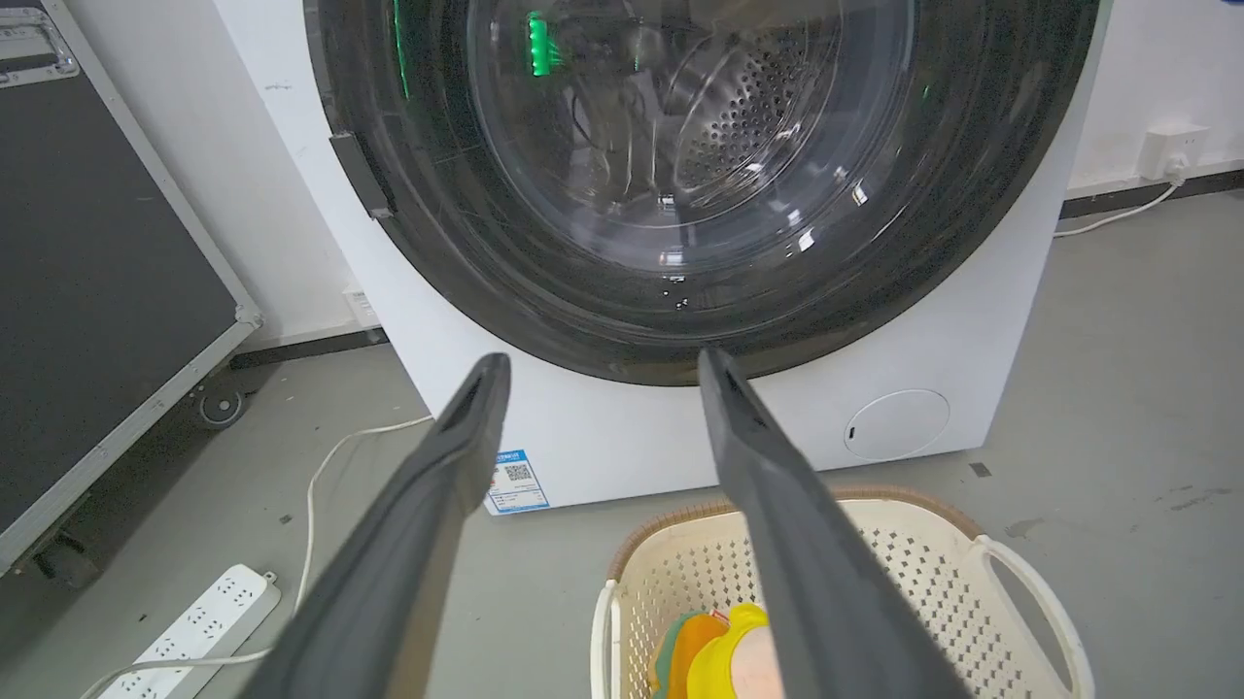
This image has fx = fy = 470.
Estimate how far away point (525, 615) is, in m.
0.53
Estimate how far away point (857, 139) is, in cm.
36.7
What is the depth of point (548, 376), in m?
0.48
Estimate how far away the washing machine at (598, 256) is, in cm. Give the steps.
Actual size ≈ 61.3 cm
Opposite edges: (346, 256), (1046, 256)
Size in pixels = 1046 - 346 = 700 px
Distance from the camera = focal length × actual size / size in pixels = 470 × 61.3 / 700 = 41.2 cm
